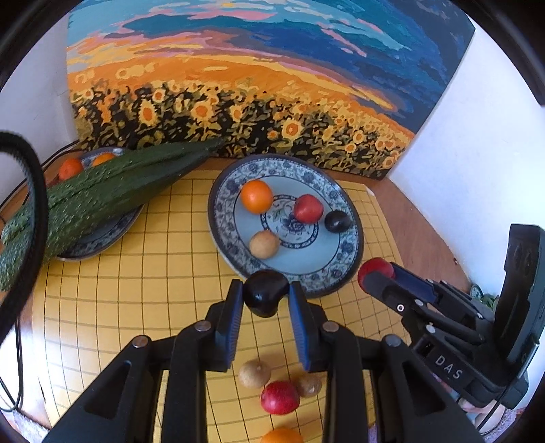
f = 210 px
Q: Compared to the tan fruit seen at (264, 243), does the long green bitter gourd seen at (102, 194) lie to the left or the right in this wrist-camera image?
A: Left
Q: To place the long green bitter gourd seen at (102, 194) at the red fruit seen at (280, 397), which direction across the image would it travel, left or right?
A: Right
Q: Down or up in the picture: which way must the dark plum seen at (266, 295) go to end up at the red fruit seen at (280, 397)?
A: Down
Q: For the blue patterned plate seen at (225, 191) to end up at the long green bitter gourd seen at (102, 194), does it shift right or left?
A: Left
